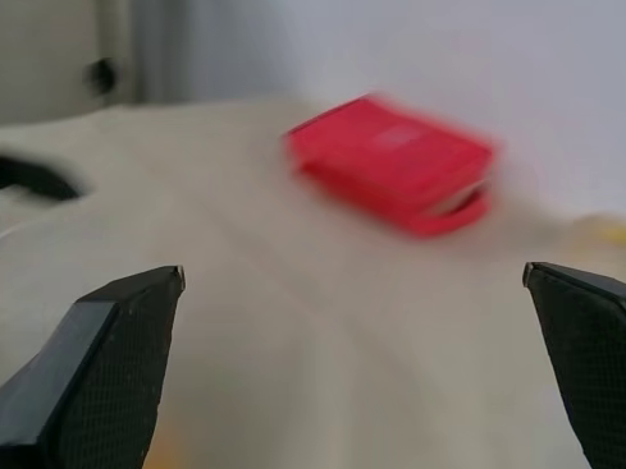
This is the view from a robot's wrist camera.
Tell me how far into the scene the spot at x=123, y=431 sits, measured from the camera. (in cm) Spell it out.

Seven centimetres.

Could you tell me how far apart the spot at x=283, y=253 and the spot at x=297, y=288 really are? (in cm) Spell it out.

Five centimetres.

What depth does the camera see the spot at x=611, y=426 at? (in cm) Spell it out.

Seven centimetres.

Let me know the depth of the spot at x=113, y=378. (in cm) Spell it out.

Seven centimetres.

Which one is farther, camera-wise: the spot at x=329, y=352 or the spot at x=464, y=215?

The spot at x=464, y=215.

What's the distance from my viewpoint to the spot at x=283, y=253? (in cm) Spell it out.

Forty-five centimetres.

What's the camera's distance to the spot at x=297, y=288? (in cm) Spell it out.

Forty-one centimetres.

